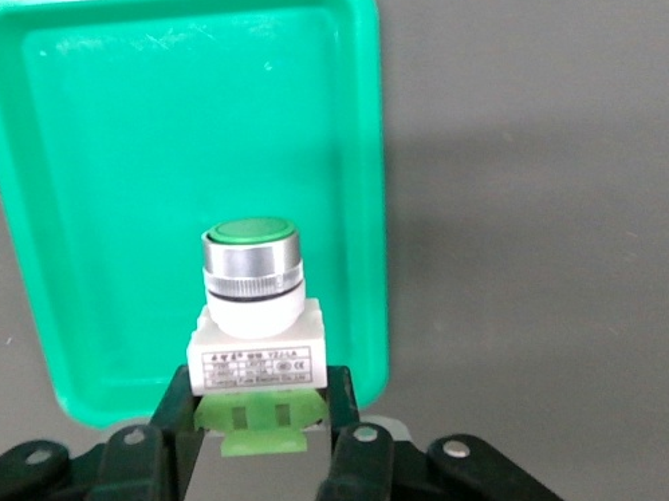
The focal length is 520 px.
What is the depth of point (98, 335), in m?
0.423
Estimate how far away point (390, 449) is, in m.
0.112
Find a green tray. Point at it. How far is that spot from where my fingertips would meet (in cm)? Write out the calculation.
Where the fingertips would meet: at (265, 417), depth ≈ 16.4 cm
Green tray: at (154, 109), depth ≈ 36.7 cm
Forward = object depth - fingertip depth = 36.7 - 16.4 = 20.3 cm
Right of the fingertips ≈ -9.1 cm
Down from the fingertips ≈ -14.2 cm
Distance = sqrt(forward^2 + right^2 + down^2) = sqrt(20.3^2 + (-9.1)^2 + (-14.2)^2) = 26.4 cm
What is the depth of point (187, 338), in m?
0.427
